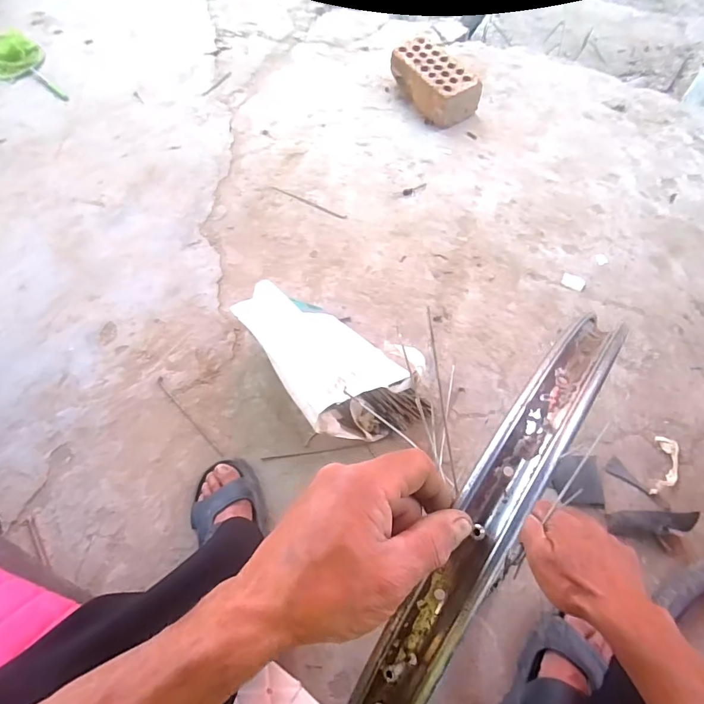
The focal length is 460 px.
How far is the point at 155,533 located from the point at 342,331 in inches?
18.19

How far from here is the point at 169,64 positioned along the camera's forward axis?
4.070 ft

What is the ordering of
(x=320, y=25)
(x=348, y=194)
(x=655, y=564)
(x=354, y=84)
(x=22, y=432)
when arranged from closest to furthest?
(x=655, y=564)
(x=22, y=432)
(x=348, y=194)
(x=354, y=84)
(x=320, y=25)

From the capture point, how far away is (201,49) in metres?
1.272

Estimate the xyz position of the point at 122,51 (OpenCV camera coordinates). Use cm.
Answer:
(-64.1, -84.0, 127.3)

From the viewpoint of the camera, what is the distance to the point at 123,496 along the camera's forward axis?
2.598 ft

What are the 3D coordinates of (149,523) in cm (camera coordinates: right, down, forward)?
(-34.3, 29.1, 77.1)

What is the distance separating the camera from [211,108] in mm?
1170

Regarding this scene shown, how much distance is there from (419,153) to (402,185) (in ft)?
0.348

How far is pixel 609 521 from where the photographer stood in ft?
2.314

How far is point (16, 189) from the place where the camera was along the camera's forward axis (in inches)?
41.91

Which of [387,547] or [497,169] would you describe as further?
[497,169]

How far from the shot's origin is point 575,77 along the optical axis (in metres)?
1.132

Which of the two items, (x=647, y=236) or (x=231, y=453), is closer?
(x=231, y=453)

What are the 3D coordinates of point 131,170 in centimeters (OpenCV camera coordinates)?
(-52.3, -43.1, 108.0)

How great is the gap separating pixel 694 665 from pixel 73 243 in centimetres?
118.6

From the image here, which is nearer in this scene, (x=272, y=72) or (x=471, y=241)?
(x=471, y=241)

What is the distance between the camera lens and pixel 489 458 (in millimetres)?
279

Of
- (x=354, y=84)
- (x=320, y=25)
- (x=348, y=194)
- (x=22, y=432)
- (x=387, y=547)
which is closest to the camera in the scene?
(x=387, y=547)

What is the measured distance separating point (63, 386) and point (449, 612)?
0.875 meters

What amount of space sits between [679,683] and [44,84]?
1677 millimetres

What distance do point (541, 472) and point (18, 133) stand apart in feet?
4.795

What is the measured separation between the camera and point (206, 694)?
0.694ft
